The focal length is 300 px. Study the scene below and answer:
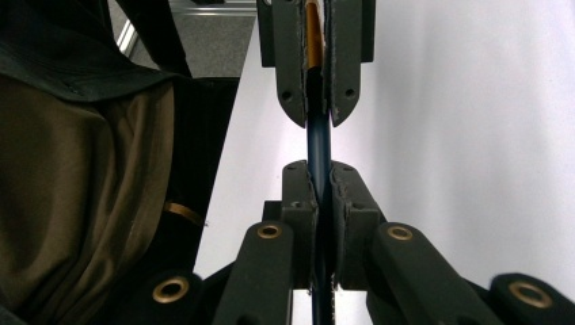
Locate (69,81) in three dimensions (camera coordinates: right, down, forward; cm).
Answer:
(-22.8, -8.5, 30.7)

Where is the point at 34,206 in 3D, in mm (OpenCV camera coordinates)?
(-213, 37, 246)

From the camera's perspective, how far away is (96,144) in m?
0.294

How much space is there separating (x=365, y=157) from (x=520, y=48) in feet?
0.464

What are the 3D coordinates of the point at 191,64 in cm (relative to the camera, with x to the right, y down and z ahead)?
(-35.4, -36.5, 109.1)

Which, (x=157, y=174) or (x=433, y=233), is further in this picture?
(x=157, y=174)

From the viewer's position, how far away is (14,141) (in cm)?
24.3

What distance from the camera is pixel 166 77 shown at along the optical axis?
0.371 metres

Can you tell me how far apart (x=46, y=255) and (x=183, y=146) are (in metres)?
0.165

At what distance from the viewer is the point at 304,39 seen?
85 mm

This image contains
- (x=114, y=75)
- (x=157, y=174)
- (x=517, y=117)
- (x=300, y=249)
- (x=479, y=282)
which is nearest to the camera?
(x=300, y=249)

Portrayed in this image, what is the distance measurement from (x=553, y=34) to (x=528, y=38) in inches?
0.65

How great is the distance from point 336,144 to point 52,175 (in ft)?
0.812

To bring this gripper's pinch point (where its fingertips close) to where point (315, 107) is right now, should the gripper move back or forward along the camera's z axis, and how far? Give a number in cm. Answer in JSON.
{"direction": "back", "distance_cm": 2.9}

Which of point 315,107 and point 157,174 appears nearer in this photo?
point 315,107

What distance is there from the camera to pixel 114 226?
27.5 centimetres

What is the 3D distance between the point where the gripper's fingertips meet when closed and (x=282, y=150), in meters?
0.102

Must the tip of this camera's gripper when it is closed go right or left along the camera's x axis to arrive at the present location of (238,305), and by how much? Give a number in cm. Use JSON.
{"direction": "left", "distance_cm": 1.7}

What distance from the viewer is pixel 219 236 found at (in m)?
0.198

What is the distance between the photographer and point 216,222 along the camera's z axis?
201mm

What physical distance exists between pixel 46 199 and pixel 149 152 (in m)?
0.103

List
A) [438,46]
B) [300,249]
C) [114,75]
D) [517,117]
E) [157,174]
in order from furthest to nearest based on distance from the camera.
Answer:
1. [114,75]
2. [157,174]
3. [438,46]
4. [517,117]
5. [300,249]

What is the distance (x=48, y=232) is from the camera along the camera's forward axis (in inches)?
9.75

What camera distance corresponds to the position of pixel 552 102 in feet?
0.639

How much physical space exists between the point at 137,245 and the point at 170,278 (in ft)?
0.891

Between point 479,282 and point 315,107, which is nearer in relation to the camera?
point 315,107

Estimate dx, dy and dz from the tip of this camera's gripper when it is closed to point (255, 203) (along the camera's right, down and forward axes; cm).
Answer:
(-3.0, 2.2, 9.0)
